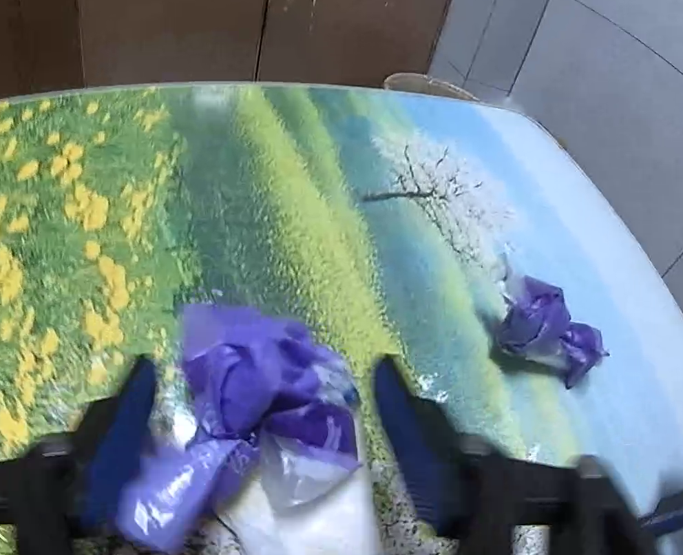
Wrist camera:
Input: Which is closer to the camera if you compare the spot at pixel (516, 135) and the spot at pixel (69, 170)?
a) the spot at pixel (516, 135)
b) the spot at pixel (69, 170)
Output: b)
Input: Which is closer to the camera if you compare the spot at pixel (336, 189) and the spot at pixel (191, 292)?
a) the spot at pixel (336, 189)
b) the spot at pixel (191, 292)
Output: b)
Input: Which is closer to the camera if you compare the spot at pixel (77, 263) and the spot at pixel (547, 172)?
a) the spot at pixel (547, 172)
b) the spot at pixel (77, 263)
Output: b)
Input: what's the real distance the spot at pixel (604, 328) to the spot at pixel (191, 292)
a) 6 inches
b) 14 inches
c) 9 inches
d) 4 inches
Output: c)
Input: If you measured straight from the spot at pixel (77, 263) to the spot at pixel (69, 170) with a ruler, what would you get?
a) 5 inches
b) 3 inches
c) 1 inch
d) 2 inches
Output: b)
